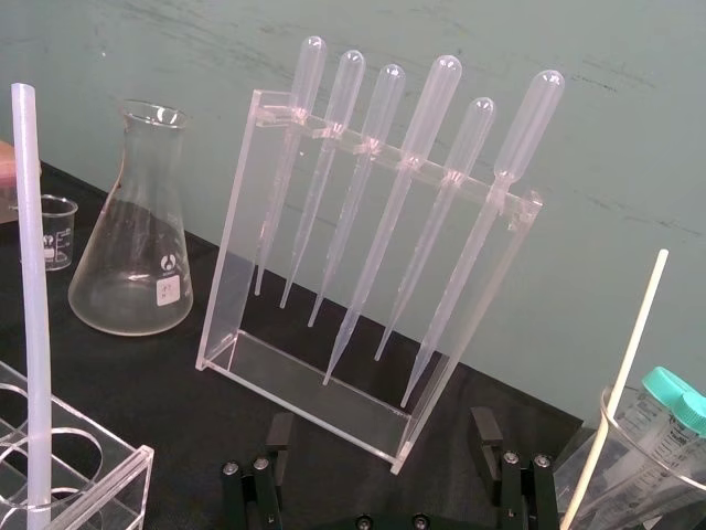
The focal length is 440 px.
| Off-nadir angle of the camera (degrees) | 65 |
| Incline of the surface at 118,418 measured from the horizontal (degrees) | 0 |
